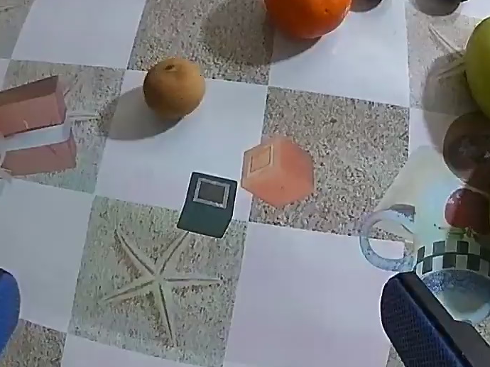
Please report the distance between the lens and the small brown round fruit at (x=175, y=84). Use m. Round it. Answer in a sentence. The small brown round fruit at (x=175, y=84) appears at a camera distance of 0.18 m.
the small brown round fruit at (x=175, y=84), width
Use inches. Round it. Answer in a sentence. The physical width of the small brown round fruit at (x=175, y=84) comes out to 1 in.
